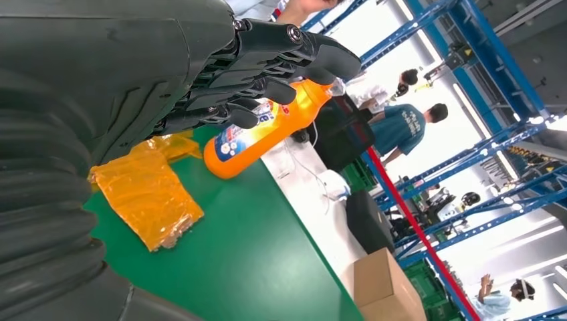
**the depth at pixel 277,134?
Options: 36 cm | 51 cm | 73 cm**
51 cm

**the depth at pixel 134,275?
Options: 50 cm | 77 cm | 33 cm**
33 cm

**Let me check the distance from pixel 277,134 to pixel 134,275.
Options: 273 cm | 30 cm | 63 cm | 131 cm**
30 cm

